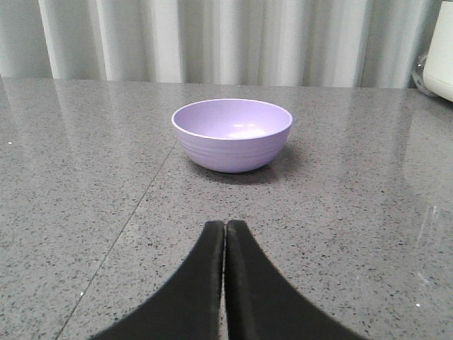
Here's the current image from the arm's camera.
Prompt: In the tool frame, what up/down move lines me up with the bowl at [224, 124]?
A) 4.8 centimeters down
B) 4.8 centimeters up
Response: A) 4.8 centimeters down

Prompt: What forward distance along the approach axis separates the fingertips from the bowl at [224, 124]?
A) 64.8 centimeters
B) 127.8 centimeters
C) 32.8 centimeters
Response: C) 32.8 centimeters

